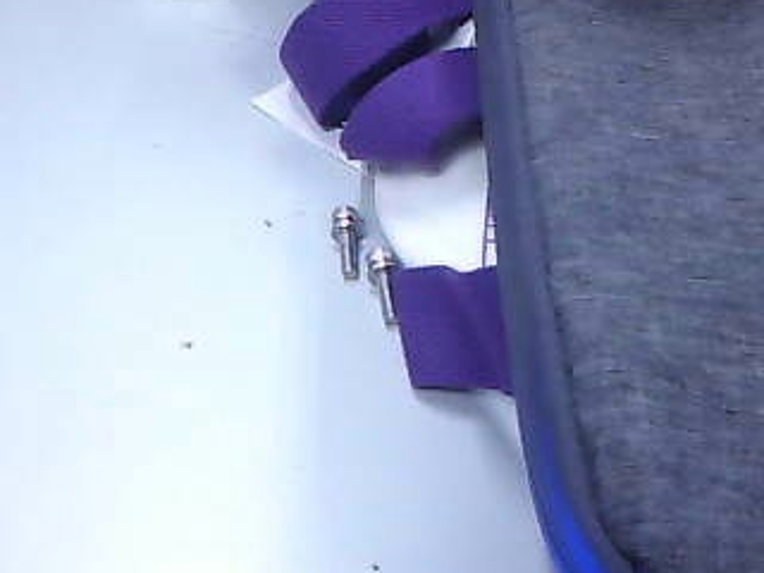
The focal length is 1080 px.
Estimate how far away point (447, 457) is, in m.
0.269
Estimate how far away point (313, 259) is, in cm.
32.8
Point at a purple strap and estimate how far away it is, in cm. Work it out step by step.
Location: (421, 108)
Endpoints: (389, 77), (450, 147)
Size in pixels = √((450 - 389)² + (147 - 77)²) = 93 px
Real size ≈ 2.8 cm
Distance = focal length · real size / size in pixels = 1080 · 2.8 / 93 = 32.5 cm
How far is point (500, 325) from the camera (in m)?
0.267
